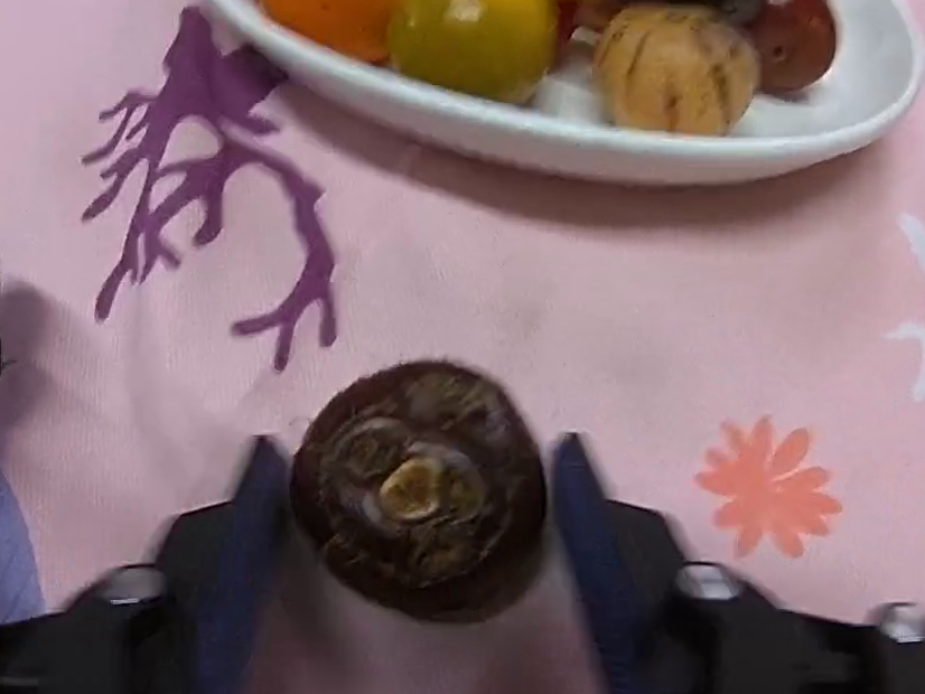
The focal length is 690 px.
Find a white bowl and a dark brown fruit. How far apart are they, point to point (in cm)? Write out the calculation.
White bowl: pixel (678, 156), depth: about 13.4 cm
Dark brown fruit: pixel (417, 485), depth: about 10.5 cm
Offset in the image plane: about 7.9 cm
Depth offset = 13.4 - 10.5 = 2.9 cm
Straight-line distance = sqrt(offset in the image plane^2 + depth offset^2) = sqrt(7.9^2 + 2.9^2) = 8.4 cm
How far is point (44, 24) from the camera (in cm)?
21.6
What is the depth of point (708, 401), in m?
0.137
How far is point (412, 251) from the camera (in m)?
0.157
